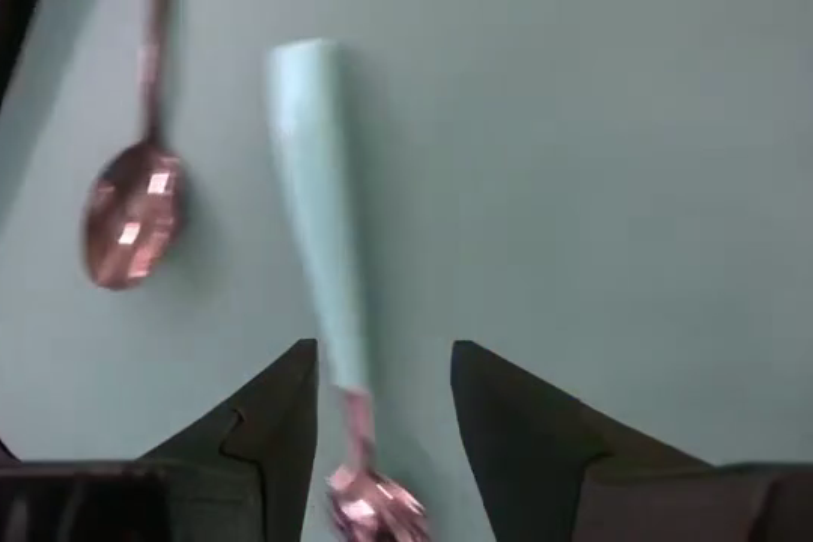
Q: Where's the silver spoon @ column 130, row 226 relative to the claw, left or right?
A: In the photo, the silver spoon @ column 130, row 226 is found to the left of the gripper.
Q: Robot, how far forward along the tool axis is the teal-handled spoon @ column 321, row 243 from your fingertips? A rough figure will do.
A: The forward distance from the fingertips along the approach axis to the teal-handled spoon @ column 321, row 243 is 7 cm.
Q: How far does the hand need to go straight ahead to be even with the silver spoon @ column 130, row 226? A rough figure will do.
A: In the pointing direction, the distance still to close between the jaws and the silver spoon @ column 130, row 226 is 10 cm.
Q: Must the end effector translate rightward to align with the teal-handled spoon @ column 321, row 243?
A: No.
